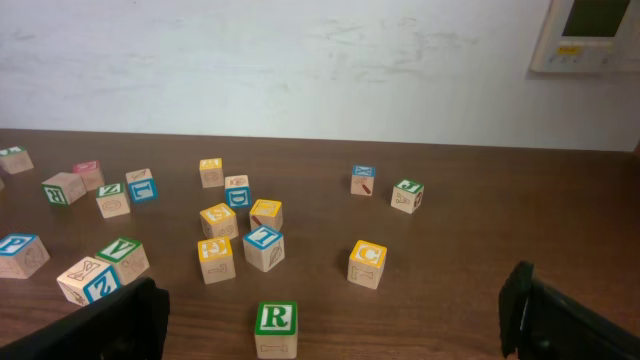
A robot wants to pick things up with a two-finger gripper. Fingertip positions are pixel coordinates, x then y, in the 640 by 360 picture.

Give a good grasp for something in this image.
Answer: [[57, 310], [151, 252]]

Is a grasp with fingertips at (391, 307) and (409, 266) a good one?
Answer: No

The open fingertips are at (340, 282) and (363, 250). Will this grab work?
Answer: Yes

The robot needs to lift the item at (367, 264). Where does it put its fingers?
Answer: [[341, 262], [392, 279]]

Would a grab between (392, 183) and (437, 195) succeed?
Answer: No

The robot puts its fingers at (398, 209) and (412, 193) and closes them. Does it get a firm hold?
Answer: Yes

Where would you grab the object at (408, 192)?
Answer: [[389, 193], [427, 206]]

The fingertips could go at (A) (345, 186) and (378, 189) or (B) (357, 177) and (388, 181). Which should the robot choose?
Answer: A

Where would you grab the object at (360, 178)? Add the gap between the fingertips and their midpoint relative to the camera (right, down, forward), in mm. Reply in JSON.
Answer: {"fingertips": [[342, 181], [383, 189]], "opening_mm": 60, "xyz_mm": [65, 10, 467]}

